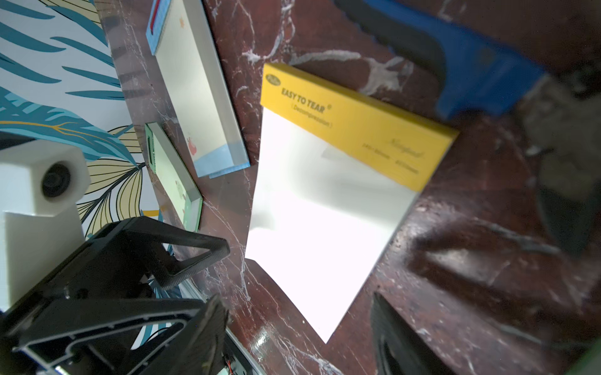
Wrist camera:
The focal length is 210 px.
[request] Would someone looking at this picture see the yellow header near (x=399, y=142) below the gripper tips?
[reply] no
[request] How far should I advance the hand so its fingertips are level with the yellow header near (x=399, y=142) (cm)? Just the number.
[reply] 1.1
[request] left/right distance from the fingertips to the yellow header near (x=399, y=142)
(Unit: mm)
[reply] right 36
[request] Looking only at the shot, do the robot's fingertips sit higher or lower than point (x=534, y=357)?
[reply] higher
